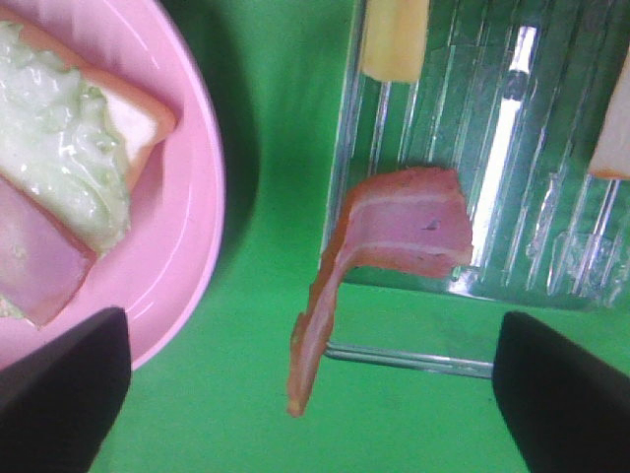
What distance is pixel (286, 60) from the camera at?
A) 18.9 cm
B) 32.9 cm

A) 18.9 cm

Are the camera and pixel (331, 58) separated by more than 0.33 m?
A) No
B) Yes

A) No

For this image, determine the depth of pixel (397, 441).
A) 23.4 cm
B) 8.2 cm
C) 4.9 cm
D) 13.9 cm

A) 23.4 cm

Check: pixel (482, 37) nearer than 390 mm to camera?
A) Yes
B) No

A) Yes

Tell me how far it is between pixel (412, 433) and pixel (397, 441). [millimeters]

9 mm

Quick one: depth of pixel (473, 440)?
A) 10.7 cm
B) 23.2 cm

B) 23.2 cm

